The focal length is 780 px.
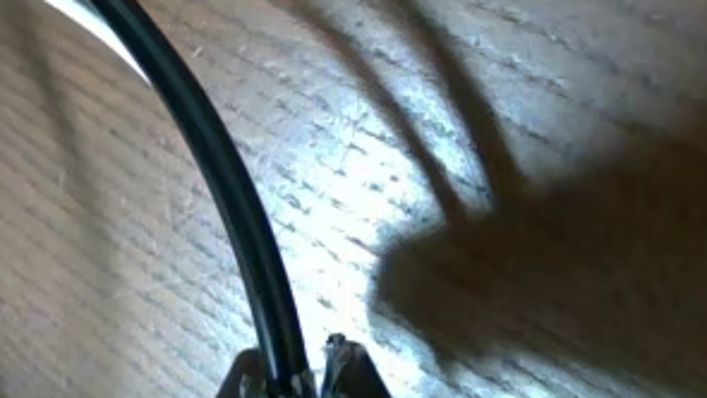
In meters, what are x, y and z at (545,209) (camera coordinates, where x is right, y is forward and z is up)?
(0.022, 0.095, -0.001)

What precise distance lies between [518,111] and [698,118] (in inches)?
0.74

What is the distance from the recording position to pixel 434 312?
0.346 feet

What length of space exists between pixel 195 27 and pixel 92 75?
0.90 inches

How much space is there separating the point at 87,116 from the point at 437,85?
6.1 centimetres

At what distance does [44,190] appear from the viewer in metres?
0.133

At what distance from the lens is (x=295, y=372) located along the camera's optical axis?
0.085 metres

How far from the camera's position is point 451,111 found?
9.6 centimetres

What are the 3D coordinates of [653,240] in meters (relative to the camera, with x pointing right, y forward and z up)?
(0.033, 0.090, -0.004)

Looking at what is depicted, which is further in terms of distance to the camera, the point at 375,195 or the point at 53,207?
the point at 53,207

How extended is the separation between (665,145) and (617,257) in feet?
0.047

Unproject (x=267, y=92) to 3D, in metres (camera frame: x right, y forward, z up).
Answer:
(-0.012, 0.107, 0.015)

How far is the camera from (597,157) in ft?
0.296

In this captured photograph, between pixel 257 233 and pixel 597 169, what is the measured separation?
39 millimetres

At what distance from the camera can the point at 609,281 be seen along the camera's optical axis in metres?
0.094

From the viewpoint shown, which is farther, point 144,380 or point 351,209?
point 144,380

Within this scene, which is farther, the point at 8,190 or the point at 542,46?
the point at 8,190

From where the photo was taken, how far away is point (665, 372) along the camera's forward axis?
9.4 cm

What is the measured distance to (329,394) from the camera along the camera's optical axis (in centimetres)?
8.0

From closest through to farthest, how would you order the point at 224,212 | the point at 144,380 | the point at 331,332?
the point at 224,212 < the point at 331,332 < the point at 144,380

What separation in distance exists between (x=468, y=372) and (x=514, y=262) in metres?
0.017

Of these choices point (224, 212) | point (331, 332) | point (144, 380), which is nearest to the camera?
point (224, 212)

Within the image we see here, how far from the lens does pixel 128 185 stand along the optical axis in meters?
0.124
